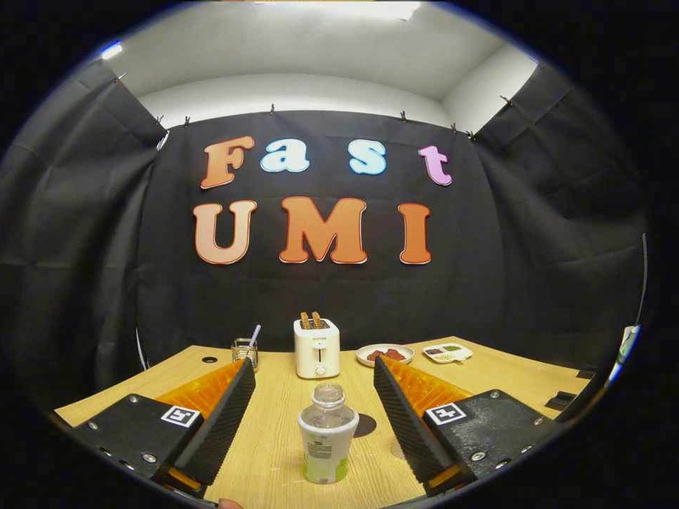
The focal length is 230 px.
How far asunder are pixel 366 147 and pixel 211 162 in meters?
0.746

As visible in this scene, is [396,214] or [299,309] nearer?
[299,309]

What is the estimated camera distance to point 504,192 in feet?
3.420

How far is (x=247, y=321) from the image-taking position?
2.629 feet

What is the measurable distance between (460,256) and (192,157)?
1.398 metres

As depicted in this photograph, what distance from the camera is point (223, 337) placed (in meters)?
0.777

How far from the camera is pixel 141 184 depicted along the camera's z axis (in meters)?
0.756

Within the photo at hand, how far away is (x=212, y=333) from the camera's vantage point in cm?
77.2

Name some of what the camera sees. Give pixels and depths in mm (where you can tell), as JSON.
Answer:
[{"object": "dark round coaster", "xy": [367, 425], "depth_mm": 295}, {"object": "green-and-white label", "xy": [327, 435], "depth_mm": 160}, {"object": "light wooden table", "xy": [274, 438]}]

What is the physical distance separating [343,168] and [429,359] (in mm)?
921

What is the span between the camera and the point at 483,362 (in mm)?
528

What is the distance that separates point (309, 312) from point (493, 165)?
4.644 ft

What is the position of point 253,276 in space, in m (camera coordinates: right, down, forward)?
(-0.325, 0.093, 0.833)

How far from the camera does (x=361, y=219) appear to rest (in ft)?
3.064

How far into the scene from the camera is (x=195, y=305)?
0.780 meters

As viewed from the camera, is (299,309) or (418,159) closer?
(299,309)

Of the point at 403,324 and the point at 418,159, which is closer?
the point at 403,324

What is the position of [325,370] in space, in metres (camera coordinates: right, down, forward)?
(-0.030, 0.331, 0.509)
